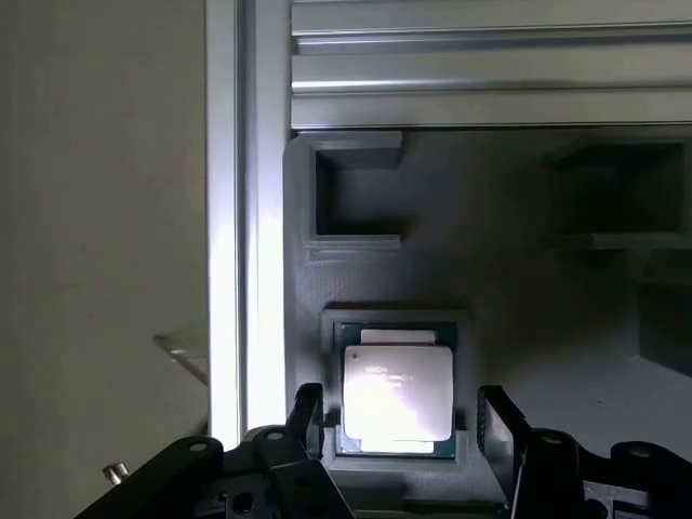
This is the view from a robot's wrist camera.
How far is pixel (x=526, y=143) from me, looking through this camera? Reply in plain English.
The distance from the camera to pixel (x=526, y=143) is 6.6 inches.

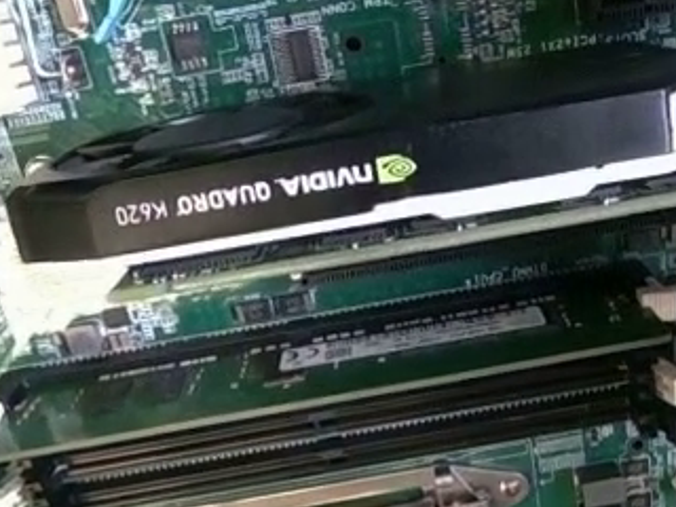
How far is pixel (x=153, y=453) from me, looking through this camera? Reply in plain English.
The distance from the camera to pixel (x=153, y=453) is 7.5 inches.

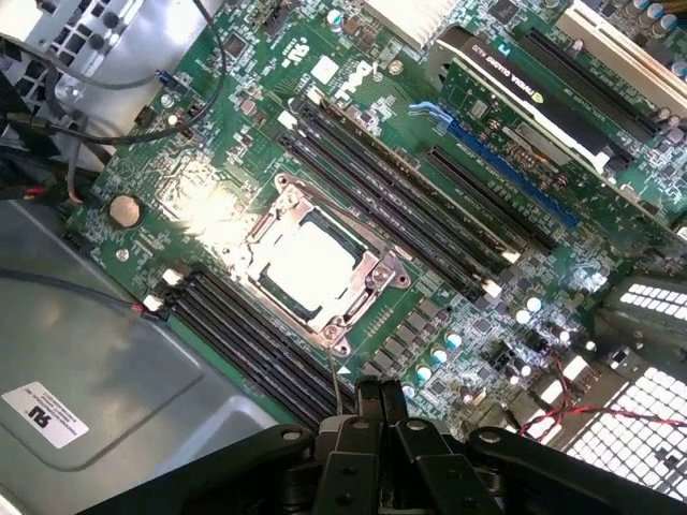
How far is pixel (x=424, y=123) from me, looking through this camera? Reply in plain English.
The distance from the camera to pixel (x=424, y=123) is 9.7 inches.

